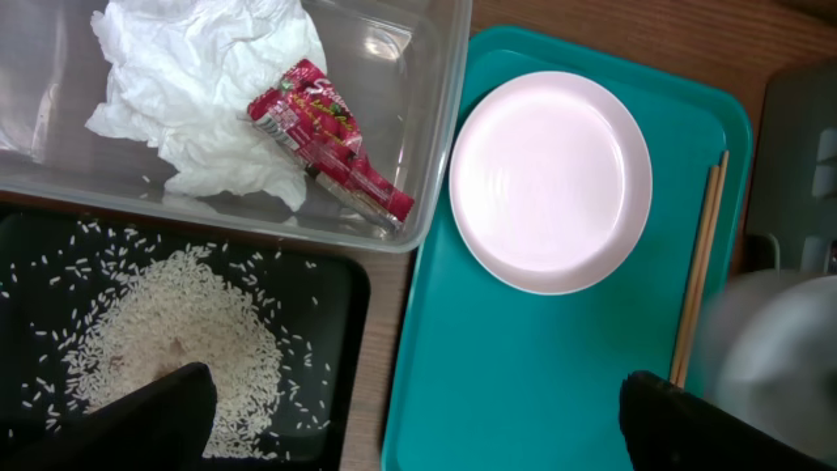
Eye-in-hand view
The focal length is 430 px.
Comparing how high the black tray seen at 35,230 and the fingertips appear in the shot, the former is higher.
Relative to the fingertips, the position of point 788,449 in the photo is lower.
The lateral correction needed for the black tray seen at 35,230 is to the left.
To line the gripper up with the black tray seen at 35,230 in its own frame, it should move 10.6 in to the left and 2.1 in down.
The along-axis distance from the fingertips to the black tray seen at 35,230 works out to 7.7 in.
